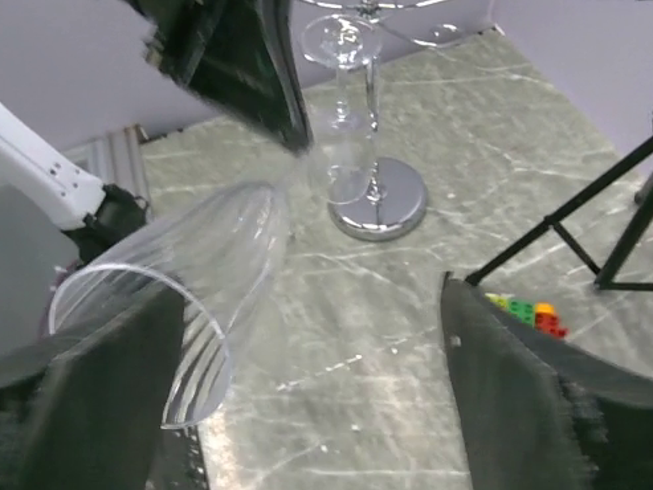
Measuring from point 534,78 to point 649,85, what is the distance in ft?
0.730

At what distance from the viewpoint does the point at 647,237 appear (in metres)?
0.700

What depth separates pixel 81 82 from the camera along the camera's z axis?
0.832 metres

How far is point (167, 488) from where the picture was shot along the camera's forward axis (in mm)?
590

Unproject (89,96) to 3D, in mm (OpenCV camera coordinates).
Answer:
(-395, -248, 856)

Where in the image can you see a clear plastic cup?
(182, 294)

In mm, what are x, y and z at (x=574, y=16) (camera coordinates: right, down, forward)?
(388, -358, 793)

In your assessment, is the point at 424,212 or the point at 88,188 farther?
the point at 424,212

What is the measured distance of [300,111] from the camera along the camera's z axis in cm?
31.1

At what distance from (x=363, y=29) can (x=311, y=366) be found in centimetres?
39.9

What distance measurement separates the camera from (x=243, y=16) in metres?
0.289

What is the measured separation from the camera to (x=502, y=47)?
950mm

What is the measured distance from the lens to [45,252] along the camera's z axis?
0.792 meters

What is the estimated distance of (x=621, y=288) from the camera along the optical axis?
0.609 m

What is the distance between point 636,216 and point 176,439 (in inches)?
22.36

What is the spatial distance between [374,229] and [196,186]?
11.98 inches

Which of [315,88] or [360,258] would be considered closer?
[360,258]

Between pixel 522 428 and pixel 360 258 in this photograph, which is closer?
pixel 522 428
